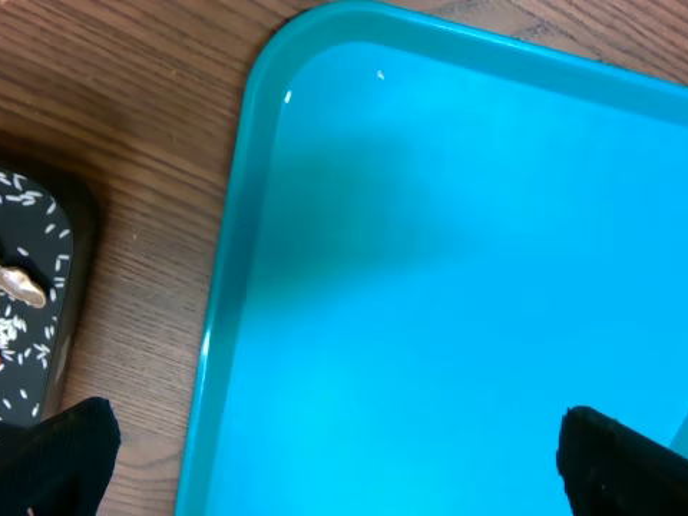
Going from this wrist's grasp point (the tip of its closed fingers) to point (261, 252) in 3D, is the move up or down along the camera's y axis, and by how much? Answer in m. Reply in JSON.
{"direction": "up", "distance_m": 0.036}

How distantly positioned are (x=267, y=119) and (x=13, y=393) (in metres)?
0.202

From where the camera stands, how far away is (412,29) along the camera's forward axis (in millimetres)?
192

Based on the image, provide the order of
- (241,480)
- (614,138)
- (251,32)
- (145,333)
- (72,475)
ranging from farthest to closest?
(241,480) > (145,333) > (614,138) > (251,32) > (72,475)

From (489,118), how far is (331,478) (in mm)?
223

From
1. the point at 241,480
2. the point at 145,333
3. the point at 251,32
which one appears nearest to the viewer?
the point at 251,32

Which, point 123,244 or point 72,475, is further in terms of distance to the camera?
point 123,244

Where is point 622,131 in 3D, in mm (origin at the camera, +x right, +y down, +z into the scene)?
(133, -61, 222)

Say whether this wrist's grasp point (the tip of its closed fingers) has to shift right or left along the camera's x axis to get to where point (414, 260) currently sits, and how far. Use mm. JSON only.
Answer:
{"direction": "right", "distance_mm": 38}

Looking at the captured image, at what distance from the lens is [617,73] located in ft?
0.663

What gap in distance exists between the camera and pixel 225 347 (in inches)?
9.56

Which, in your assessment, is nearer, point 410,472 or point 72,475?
point 72,475

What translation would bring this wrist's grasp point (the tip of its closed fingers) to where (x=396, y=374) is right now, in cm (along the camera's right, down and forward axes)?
(3.1, 3.1, 16.6)

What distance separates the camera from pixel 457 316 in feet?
0.822

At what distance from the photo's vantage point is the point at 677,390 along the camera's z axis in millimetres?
275

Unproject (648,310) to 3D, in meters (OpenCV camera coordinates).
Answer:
(0.168, 0.029, 0.255)

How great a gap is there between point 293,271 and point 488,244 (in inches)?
3.94

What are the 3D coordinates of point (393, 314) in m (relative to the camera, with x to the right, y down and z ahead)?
(0.026, 0.030, 0.248)

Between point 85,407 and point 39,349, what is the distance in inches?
7.57

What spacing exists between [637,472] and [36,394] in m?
0.280

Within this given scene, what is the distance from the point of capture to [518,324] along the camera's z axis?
0.254 meters

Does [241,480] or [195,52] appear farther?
[241,480]

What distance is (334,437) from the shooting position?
0.273 m

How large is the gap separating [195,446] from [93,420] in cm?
18.6

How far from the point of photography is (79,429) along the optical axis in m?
0.081

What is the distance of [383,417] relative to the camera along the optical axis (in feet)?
0.887

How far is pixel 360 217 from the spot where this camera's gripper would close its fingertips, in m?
0.144
